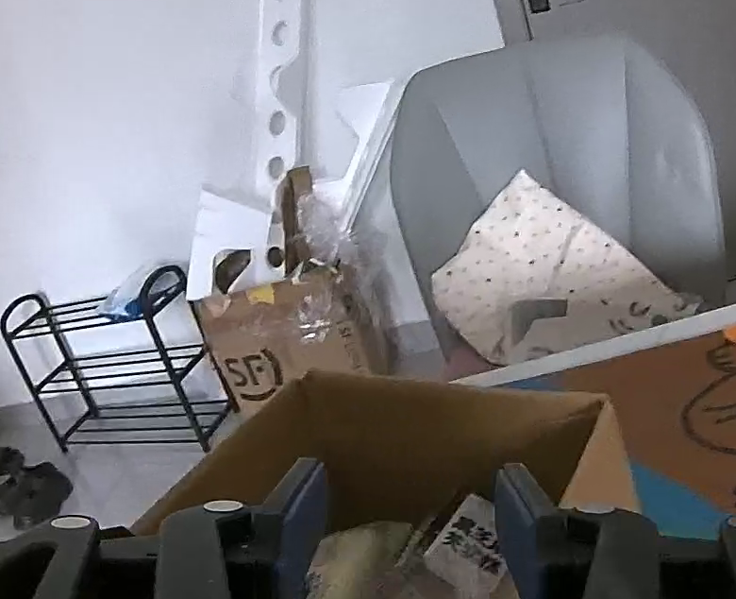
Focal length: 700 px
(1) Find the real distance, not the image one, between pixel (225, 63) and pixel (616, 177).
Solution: About 1.19 m.
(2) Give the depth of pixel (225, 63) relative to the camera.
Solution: About 1.79 m.
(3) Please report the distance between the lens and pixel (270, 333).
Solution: About 1.74 m.
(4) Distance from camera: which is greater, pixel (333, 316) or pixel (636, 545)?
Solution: Pixel (333, 316).
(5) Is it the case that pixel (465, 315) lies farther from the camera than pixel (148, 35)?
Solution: Nope.
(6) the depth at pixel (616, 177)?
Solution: About 0.98 m.
